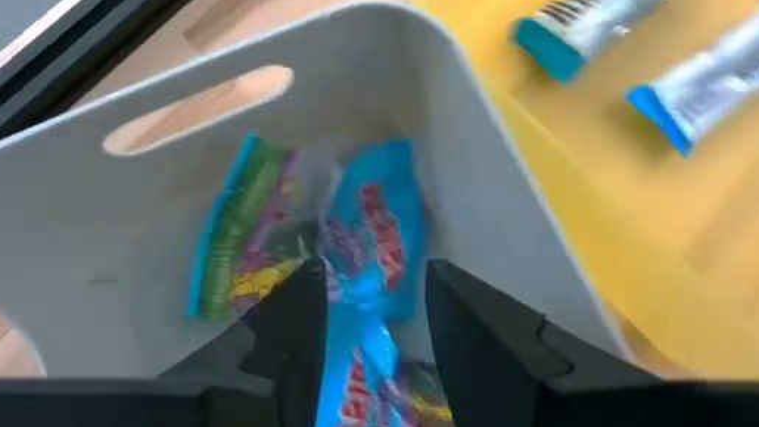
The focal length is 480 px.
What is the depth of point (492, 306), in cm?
8.0
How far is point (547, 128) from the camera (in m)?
0.20
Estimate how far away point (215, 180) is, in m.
0.18
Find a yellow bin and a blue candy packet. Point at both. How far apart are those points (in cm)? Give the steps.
Yellow bin: pixel (681, 226), depth ≈ 19.8 cm
Blue candy packet: pixel (375, 227), depth ≈ 17.5 cm
Gap across the image ≈ 13.1 cm
Depth gap = 19.8 - 17.5 = 2.3 cm
Straight-line distance = √(gap across the image² + depth gap²) = √(13.1² + 2.3²) = 13.3 cm
